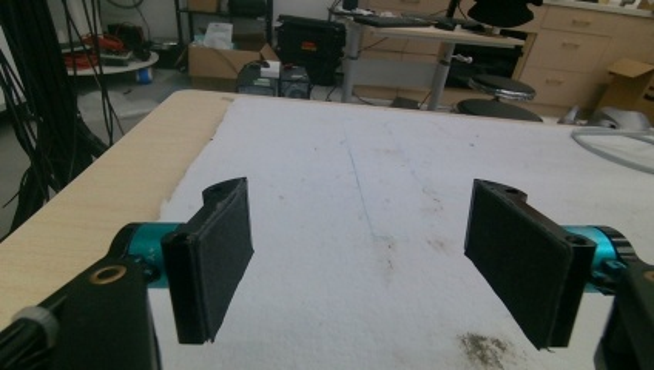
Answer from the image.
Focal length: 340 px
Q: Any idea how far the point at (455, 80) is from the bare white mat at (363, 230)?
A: My estimate is 287cm.
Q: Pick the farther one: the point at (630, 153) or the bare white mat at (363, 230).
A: My answer is the point at (630, 153).
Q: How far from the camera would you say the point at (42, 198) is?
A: Maybe 91cm.
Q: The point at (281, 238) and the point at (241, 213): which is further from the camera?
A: The point at (281, 238) is more distant.
